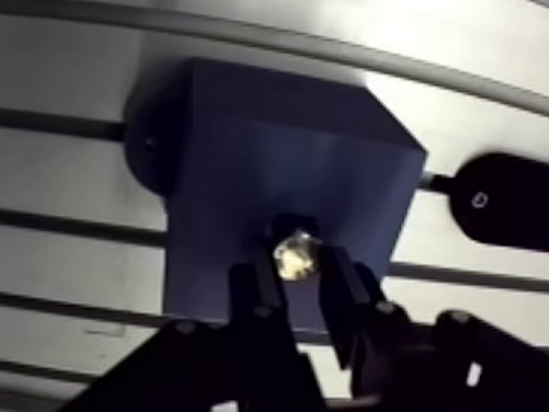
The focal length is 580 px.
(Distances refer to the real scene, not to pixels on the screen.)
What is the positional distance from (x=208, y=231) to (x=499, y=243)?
160 millimetres

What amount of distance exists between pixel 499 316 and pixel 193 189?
226 mm

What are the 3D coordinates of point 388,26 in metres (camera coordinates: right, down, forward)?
(0.048, -0.073, 0.228)

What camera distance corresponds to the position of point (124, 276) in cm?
27.1

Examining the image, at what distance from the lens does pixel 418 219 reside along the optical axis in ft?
0.907

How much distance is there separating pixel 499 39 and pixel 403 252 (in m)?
0.113

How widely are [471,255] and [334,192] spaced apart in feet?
0.476

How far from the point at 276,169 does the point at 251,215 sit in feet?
0.055

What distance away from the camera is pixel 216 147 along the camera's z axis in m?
0.167

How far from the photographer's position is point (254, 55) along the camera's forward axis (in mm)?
229

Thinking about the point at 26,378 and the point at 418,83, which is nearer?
the point at 418,83

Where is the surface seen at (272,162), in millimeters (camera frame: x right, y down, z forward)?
(-1, -13, 171)

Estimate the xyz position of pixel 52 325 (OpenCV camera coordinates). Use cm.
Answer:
(-11.4, 6.2, 28.0)

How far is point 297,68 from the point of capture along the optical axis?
233mm

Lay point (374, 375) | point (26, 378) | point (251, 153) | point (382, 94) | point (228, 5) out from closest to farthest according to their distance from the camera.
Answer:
point (374, 375), point (251, 153), point (228, 5), point (382, 94), point (26, 378)

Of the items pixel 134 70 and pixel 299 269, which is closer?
pixel 299 269

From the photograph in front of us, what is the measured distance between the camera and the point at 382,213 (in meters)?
0.184

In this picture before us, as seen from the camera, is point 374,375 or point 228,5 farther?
point 228,5

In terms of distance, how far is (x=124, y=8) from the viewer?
0.217 meters

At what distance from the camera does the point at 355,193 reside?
18.0cm

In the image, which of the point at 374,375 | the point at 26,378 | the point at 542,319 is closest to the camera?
the point at 374,375

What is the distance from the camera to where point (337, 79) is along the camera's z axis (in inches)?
9.35
